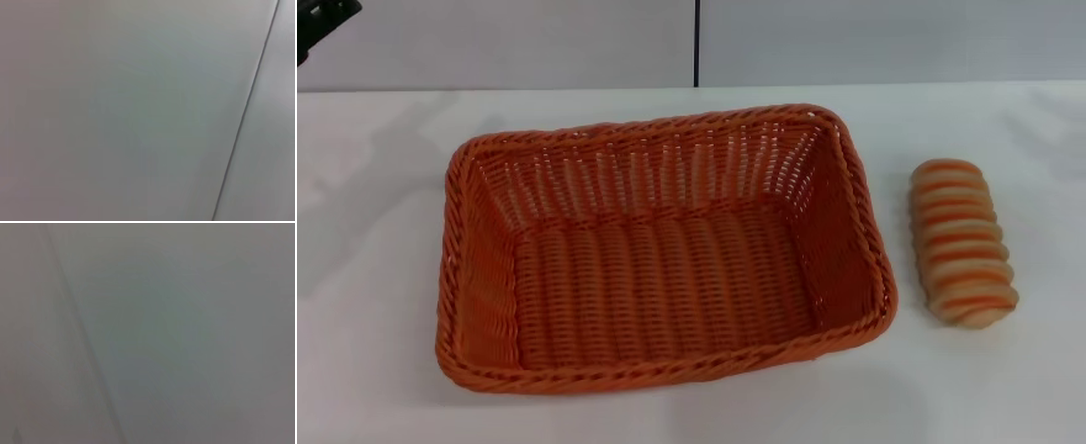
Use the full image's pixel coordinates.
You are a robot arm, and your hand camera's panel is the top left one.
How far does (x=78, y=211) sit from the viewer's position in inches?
10.22

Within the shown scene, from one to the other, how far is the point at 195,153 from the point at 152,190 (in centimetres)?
7.5

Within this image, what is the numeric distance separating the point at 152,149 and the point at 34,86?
13.9 centimetres

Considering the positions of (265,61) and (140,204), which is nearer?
(140,204)

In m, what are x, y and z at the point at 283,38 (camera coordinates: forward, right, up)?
(0.471, 0.231, 0.122)

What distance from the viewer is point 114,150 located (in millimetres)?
275

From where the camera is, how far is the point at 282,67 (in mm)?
473

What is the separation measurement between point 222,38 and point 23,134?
0.268m

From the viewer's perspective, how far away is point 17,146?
0.221 m

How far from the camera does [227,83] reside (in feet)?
1.257

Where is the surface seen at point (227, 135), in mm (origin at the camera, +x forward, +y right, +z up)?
(391, 115, -33)

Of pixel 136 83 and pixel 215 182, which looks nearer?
pixel 136 83

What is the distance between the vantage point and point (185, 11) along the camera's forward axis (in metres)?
0.319

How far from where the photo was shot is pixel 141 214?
0.306 m

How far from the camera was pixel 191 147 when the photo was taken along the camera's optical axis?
0.345 m

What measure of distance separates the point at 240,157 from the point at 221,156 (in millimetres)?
44

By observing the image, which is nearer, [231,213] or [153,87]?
[153,87]

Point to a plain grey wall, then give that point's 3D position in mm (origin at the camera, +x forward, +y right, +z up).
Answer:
[129, 111], at (281, -15, 1)
